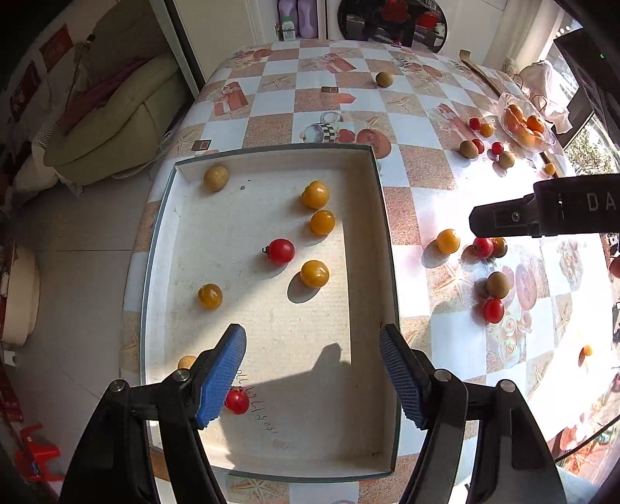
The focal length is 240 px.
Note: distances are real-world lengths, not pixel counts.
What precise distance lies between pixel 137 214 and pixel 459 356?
129.0 cm

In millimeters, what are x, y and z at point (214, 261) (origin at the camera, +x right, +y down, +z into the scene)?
(-94, -3, 218)

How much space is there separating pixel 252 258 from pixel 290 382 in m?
0.12

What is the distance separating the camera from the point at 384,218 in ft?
0.62

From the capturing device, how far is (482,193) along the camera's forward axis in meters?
0.23

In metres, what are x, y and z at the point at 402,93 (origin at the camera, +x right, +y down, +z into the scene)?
(0.142, -0.269, 0.286)

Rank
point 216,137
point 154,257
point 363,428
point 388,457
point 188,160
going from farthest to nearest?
point 216,137
point 188,160
point 154,257
point 363,428
point 388,457

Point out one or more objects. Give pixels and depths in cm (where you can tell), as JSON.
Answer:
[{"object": "green sofa", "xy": [116, 128]}, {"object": "red tomato", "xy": [281, 251], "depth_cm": 20.0}, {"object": "shallow white tray", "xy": [382, 233], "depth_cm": 19.4}]

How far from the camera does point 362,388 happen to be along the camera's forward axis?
178mm

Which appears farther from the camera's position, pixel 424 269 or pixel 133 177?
pixel 133 177

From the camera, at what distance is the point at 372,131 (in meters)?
0.26

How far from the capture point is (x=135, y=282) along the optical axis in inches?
8.52

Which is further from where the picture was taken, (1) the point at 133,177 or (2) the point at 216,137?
(1) the point at 133,177

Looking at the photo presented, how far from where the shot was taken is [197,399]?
6.4 cm

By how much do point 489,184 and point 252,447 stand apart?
391 mm

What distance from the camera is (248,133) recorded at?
0.27 metres

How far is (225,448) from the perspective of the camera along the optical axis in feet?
0.54

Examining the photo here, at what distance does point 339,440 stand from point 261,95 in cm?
44.6
